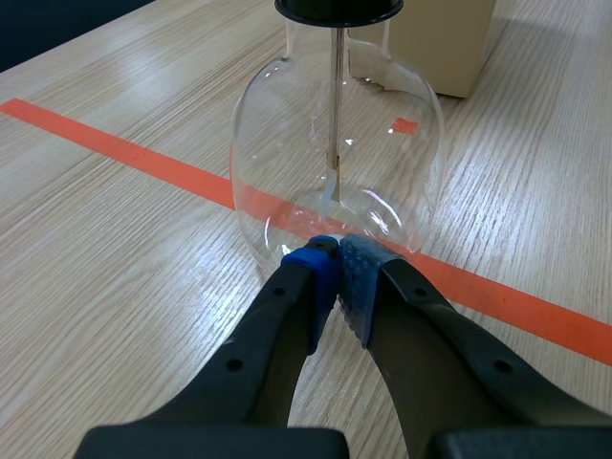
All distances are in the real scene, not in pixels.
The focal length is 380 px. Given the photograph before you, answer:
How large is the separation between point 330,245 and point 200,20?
0.41 m

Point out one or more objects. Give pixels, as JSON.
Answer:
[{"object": "flask", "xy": [335, 163]}]

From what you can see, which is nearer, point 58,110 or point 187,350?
point 187,350

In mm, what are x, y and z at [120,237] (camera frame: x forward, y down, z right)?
(214, 0, -107)

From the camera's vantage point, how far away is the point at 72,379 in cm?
16.2

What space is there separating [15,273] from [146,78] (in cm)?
21.5

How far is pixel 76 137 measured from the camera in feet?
0.93

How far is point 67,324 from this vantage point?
0.589 feet

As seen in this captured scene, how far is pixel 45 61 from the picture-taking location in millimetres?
378

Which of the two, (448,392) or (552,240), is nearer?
(448,392)

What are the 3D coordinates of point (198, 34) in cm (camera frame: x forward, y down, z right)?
(39.9, -21.7, -11.8)

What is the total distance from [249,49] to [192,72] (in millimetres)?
63

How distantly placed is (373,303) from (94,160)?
0.24m

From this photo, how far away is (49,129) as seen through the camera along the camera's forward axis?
0.29 m

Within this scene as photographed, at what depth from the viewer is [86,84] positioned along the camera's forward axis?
34.0cm

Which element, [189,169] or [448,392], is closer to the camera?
[448,392]

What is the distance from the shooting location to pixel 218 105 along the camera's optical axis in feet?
0.99

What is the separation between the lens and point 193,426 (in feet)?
0.17
